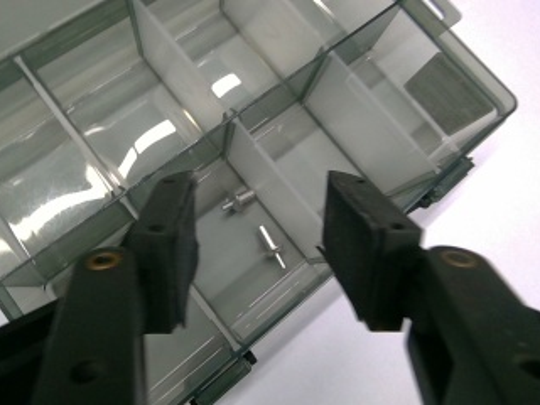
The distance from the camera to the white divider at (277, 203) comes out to 15.1 centimeters.
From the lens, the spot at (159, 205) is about 8.5 centimeters away.
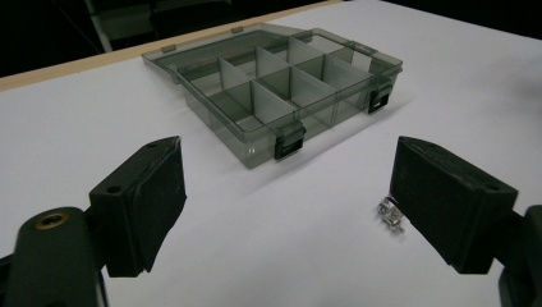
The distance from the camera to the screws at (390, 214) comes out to 19.9 centimeters.
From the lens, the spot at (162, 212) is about 8.1 centimeters away.
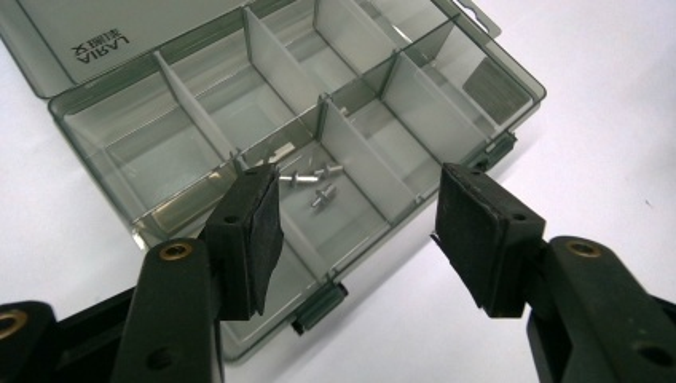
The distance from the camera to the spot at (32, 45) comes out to 17.2 centimeters.
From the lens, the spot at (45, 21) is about 17.7 centimeters away.
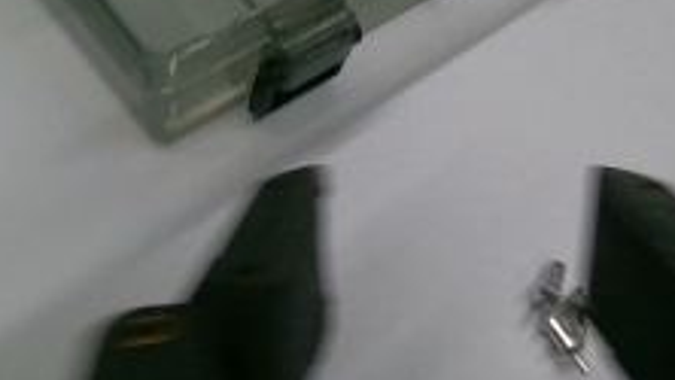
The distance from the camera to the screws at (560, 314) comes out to 17.3 centimeters.
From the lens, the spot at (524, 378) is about 16.4 centimeters away.
